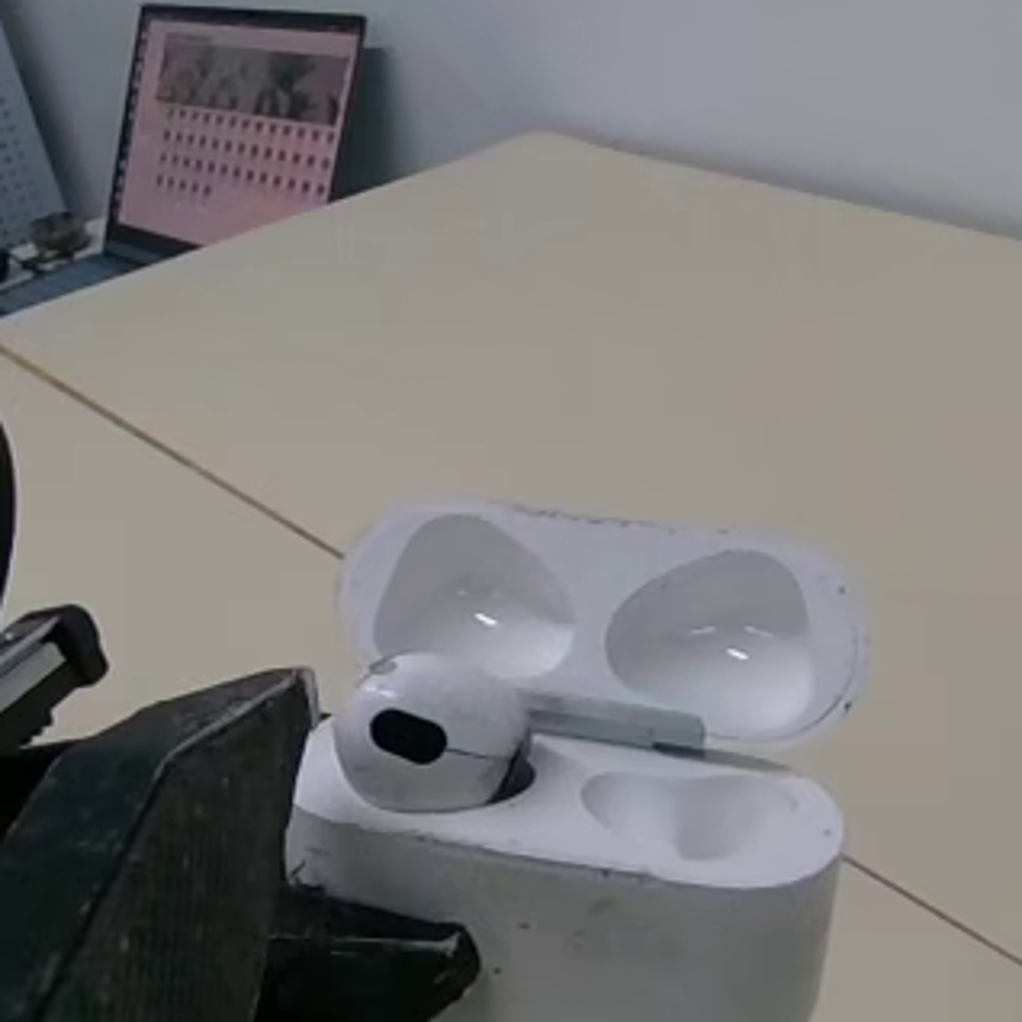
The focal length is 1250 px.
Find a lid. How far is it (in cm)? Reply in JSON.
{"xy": [727, 628], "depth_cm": 12.9}
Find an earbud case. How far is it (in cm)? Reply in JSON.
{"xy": [644, 901], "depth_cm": 11.2}
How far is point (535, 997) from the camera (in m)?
0.120
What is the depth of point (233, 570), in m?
0.446
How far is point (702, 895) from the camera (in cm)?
11.0
